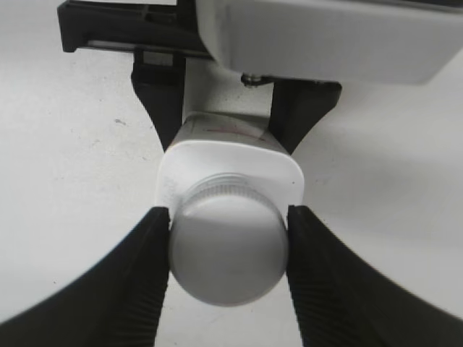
claw tip to the round white ribbed cap at (228, 244) distance - 1.1 cm.
